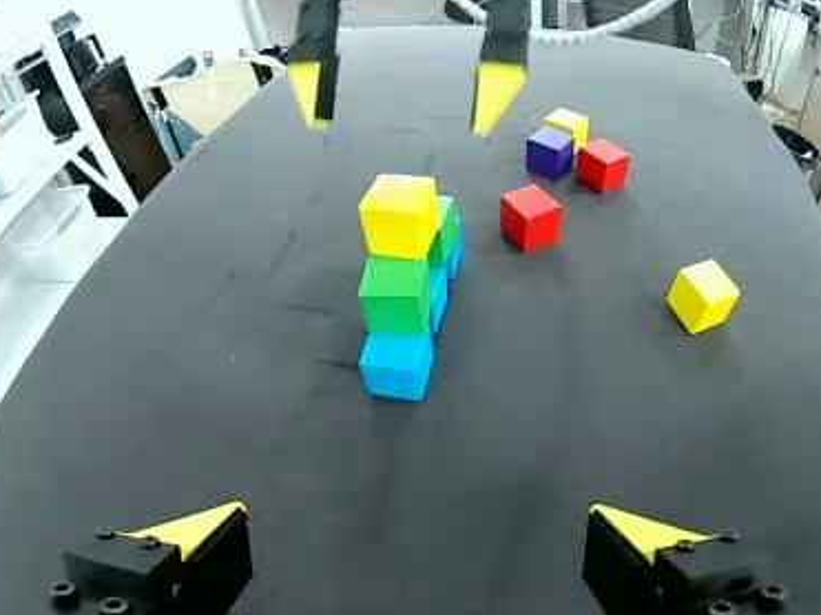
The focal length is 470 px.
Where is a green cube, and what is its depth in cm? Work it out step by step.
Location: (397, 286)
Endpoints: (395, 259), (395, 335)
Size in pixels = 335 - 259 = 76 px
True size ≈ 3.7 cm
Depth = focal length · true size / size in pixels = 470 · 3.7 / 76 = 22.9 cm
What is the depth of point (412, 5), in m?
2.52
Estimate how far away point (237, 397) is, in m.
0.27
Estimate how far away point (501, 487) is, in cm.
21.7
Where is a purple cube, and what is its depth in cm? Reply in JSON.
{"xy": [549, 144], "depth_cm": 33.5}
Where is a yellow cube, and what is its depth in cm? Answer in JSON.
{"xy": [700, 297], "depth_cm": 23.5}
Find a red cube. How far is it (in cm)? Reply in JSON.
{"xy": [529, 211], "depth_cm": 29.0}
